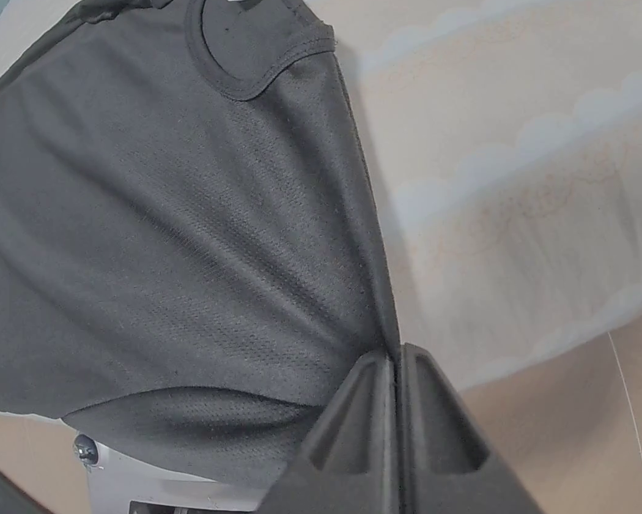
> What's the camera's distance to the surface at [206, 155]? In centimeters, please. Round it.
About 13 cm
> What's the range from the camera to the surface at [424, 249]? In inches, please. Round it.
About 4 in
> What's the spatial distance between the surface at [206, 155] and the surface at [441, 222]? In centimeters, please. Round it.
About 10 cm
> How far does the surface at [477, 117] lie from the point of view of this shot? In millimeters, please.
About 107 mm
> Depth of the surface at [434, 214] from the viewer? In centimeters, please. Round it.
About 11 cm
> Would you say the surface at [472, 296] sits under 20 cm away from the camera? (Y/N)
Y
